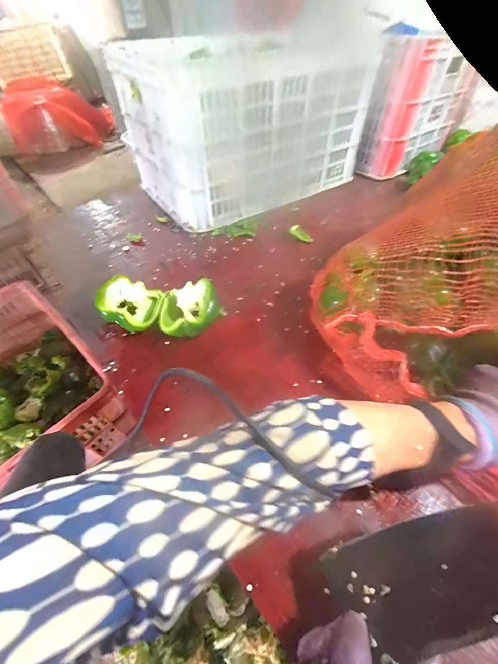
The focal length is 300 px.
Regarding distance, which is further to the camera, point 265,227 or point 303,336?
point 265,227

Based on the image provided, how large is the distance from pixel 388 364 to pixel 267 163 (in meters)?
0.541

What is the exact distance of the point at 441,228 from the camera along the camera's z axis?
0.362 m

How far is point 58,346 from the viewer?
2.799ft

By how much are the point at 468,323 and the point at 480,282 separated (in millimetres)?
48

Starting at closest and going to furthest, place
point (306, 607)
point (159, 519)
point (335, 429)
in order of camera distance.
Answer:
point (159, 519), point (335, 429), point (306, 607)

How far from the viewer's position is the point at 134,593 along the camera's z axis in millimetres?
114

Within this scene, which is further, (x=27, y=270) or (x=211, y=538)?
(x=27, y=270)

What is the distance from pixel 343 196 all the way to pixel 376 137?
175 millimetres

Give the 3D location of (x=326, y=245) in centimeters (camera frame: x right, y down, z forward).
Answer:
(16.6, -18.5, 64.1)

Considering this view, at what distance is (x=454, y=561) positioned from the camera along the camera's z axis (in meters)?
0.226

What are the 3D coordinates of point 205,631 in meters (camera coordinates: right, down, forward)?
(-0.064, 0.443, 0.444)

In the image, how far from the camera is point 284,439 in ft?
0.573

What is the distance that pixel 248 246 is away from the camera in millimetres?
637

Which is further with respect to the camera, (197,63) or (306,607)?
(197,63)

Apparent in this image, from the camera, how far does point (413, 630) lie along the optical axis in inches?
8.56

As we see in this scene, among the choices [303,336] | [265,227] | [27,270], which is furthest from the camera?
[27,270]

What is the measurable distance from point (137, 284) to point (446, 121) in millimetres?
1046

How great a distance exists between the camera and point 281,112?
2.086 feet

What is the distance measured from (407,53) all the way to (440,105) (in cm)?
23.3

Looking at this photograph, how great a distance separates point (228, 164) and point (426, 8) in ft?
2.246

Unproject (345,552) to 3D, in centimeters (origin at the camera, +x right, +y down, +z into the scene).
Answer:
(8.4, 19.1, 26.0)

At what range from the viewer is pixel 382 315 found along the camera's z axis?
15.05 inches
